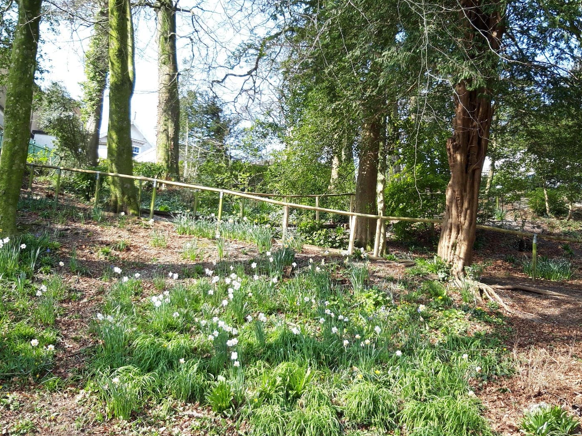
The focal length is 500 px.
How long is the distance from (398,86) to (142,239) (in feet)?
15.3

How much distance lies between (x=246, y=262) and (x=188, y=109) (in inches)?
570

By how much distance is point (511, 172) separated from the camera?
12534 millimetres

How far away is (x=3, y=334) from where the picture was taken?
4495mm

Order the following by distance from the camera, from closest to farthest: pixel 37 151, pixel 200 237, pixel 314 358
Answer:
pixel 314 358 → pixel 200 237 → pixel 37 151

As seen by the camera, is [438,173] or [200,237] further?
[438,173]

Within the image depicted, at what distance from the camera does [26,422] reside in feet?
11.8

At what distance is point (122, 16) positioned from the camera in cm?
1010

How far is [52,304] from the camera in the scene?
5014 mm

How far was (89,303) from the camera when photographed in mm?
5464

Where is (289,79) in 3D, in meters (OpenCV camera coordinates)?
(-0.03, -2.35, 8.43)

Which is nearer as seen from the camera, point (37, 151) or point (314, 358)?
point (314, 358)

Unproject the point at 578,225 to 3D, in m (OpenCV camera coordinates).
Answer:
(9.68, 0.24, 16.69)

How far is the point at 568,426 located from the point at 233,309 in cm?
322

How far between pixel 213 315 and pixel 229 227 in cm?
356

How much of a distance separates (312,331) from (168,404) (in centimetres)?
176

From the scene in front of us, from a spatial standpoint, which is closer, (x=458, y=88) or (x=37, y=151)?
(x=458, y=88)

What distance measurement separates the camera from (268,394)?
4015mm

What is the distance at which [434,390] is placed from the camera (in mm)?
4300

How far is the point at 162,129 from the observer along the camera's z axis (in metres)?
16.0

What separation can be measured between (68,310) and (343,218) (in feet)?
27.3

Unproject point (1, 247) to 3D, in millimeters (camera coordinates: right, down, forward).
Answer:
(-3257, 328, 5639)

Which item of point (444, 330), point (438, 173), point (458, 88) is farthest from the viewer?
point (438, 173)
